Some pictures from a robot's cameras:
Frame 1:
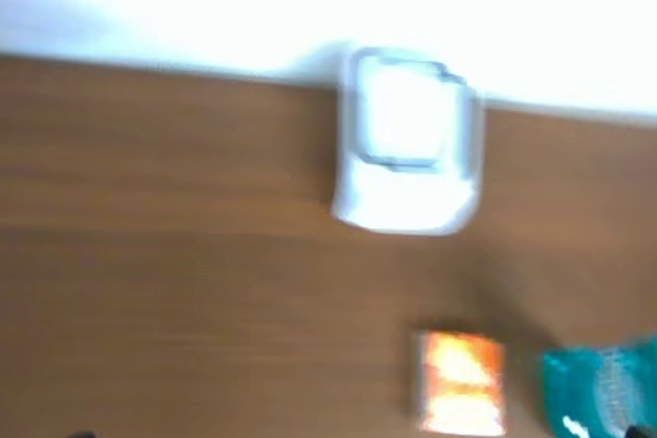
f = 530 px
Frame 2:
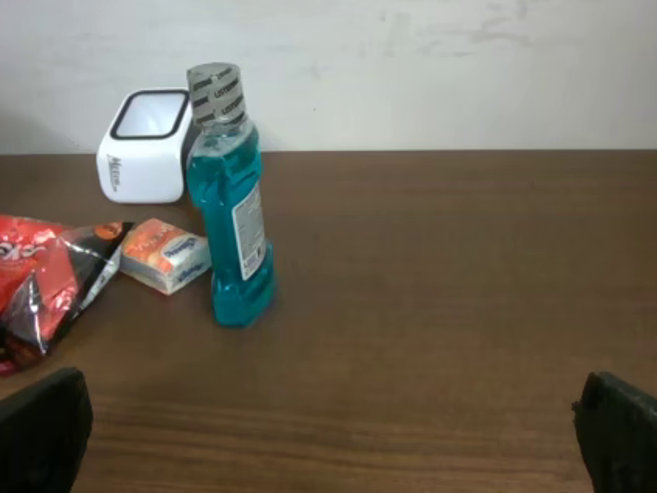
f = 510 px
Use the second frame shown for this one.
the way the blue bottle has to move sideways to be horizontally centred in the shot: right.
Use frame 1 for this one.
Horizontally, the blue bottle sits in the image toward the right.
